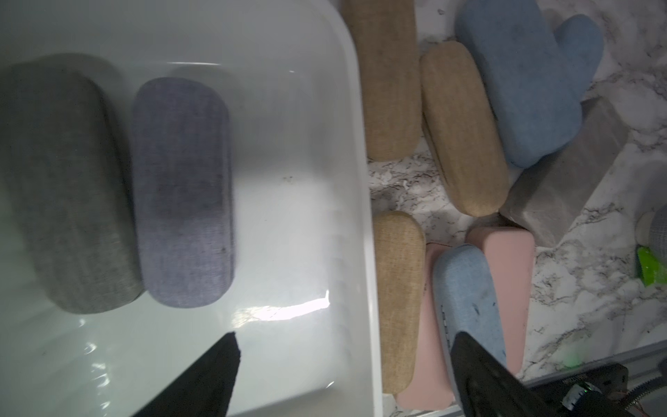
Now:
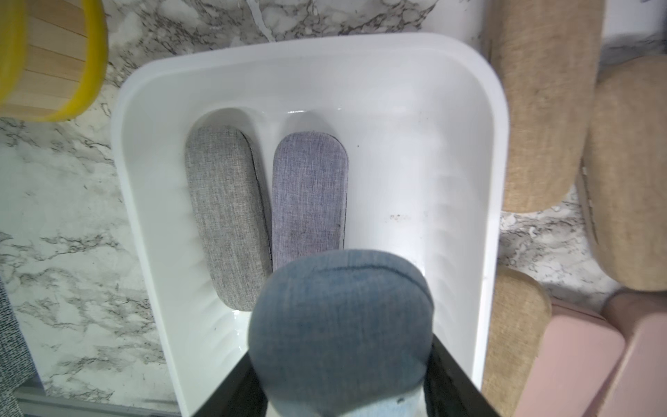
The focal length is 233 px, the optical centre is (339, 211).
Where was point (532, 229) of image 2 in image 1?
[405, 183]
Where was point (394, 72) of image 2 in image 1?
[260, 16]
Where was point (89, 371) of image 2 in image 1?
out of view
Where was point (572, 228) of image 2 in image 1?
[432, 179]
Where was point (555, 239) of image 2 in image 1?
[423, 189]
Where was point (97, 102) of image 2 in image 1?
out of view
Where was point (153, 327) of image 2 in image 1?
out of view
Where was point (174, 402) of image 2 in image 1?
out of view
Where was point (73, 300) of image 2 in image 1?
out of view
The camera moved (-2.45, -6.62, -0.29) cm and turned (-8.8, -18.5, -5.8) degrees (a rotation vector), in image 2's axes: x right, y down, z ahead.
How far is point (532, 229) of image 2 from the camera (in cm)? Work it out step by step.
In image 1: (405, 183)
Lens distortion: small
Corrected for the turn = (405, 183) rotated by (8.8, 18.5, 5.8) degrees = (507, 150)
Parallax in y = 150 - 229 = -79 px
Pixels from centre = 150 - 211 = -61 px
Depth = (focal length × move down - pixels from centre × move ahead) / parallax = (233 × (-6.62) - (-61) × (-0.29)) / (-79) = (-1542.46 - 17.69) / (-79) = -1560.15 / (-79) = 19.7 cm
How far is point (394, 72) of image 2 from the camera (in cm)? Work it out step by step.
In image 1: (260, 16)
Lens distortion: small, but non-square pixels can throw off triangulation
Depth ≈ 14.4 cm
